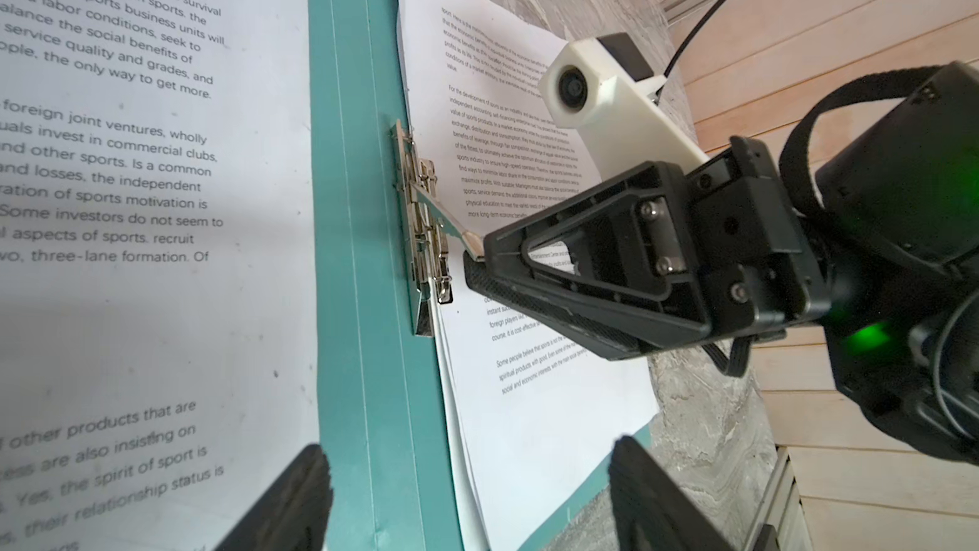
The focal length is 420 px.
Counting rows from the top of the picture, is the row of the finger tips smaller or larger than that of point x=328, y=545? The row number is smaller for the finger tips.
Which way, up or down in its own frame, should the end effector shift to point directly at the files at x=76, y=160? It's up.
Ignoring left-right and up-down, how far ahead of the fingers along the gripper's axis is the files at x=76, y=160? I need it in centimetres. Close to 5.6 centimetres.
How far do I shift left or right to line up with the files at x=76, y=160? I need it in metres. Best guess: 0.112 metres to the left.
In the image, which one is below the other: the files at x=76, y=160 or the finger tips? In the image, the finger tips are below the files at x=76, y=160.
